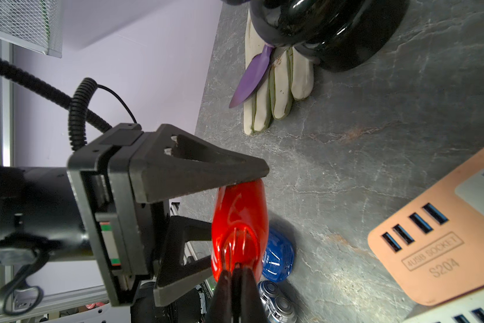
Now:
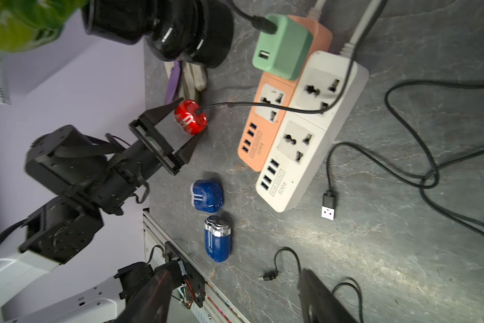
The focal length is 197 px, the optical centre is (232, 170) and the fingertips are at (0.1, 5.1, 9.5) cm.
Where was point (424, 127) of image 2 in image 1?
out of view
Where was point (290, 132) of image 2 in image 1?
out of view
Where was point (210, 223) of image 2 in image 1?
[265, 297]
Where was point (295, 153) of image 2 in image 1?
out of view
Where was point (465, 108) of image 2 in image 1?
out of view
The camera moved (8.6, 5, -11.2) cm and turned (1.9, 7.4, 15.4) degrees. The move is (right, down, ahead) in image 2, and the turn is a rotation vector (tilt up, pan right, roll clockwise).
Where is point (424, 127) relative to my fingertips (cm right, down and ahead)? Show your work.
Match in image 1: out of view, so can't triangulate
Depth by eye ≈ 15.6 cm
Right of the camera ≈ 15.2 cm
Down from the camera ≈ -3.2 cm
Offset = (right, down, depth) − fingertips = (15.2, -3.2, 15.6) − (0.1, 5.1, 9.5) = (15.1, -8.3, 6.1) cm
Would the fingertips close on that exact spot? no
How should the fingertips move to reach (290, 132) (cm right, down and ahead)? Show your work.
Match in image 1: out of view, so can't triangulate
Depth by eye ≈ 21.1 cm
Right of the camera ≈ 6.2 cm
Down from the camera ≈ -3.8 cm
Offset = (right, down, depth) − fingertips = (6.2, -3.8, 21.1) − (0.1, 5.1, 9.5) = (6.1, -8.9, 11.6) cm
Would the fingertips close on that exact spot? no
